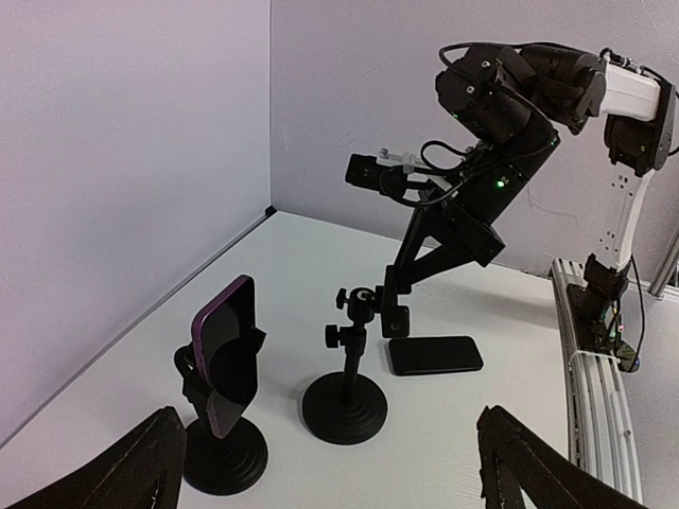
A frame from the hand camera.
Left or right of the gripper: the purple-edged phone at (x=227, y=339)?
left
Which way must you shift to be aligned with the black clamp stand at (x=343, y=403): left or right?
right
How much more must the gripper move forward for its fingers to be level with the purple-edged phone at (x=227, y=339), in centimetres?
14.1
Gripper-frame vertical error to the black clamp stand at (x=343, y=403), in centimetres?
down: 28.1
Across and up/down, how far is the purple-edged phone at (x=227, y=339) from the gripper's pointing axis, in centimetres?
left: 7.6 / down: 8.3
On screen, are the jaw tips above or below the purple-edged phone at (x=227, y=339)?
below
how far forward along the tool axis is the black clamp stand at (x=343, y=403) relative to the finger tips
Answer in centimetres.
25.1
